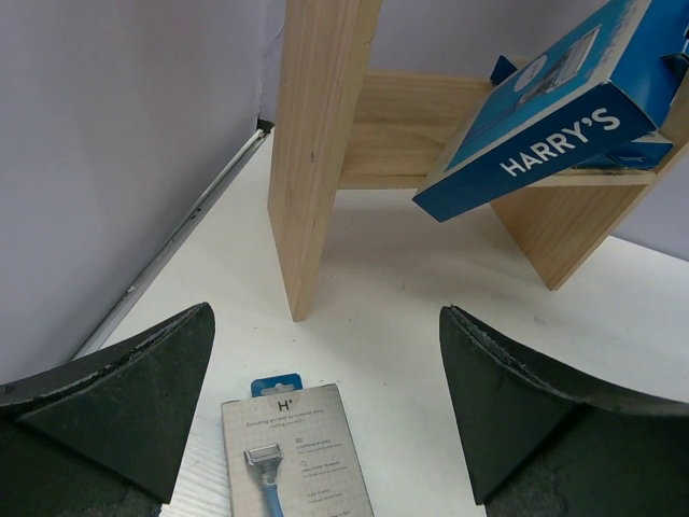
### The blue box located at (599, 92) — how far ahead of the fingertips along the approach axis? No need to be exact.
11 cm.

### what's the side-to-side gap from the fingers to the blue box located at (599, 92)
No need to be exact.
Right: 12 cm.

